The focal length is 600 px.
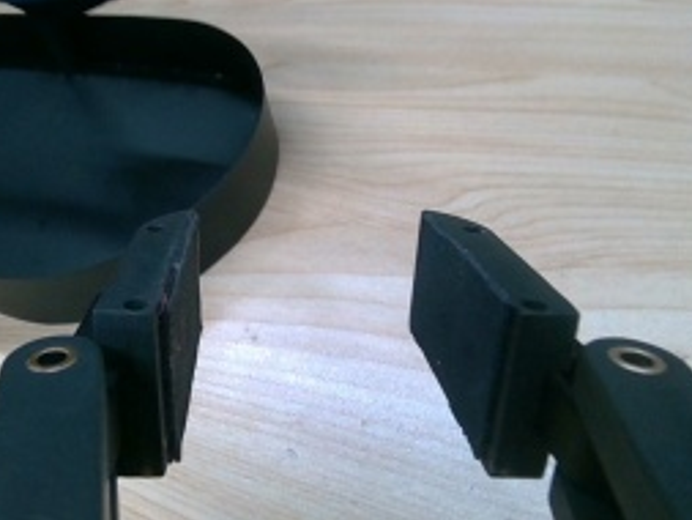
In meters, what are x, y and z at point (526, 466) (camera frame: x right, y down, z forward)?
(0.024, 0.027, 0.085)

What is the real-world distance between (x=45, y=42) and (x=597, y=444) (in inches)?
12.45

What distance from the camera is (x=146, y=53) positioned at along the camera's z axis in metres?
0.291

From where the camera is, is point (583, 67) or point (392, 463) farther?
point (583, 67)

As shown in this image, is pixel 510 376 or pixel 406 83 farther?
pixel 406 83

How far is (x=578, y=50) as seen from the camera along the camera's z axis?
0.883ft

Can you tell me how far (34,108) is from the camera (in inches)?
11.56

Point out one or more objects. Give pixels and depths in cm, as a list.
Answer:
- tray wall [250, 168]: 21.3 cm

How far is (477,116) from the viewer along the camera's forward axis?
0.251 meters

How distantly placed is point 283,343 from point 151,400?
0.123 metres

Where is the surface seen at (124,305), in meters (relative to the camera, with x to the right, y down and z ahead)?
(-0.028, 0.006, 0.072)

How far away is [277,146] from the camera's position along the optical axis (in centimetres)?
24.4

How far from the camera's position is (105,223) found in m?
0.234

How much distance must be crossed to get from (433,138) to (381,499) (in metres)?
0.142

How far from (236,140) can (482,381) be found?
0.197 metres

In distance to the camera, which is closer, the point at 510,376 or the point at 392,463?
the point at 510,376

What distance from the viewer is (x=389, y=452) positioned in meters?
0.171

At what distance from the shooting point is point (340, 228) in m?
0.222
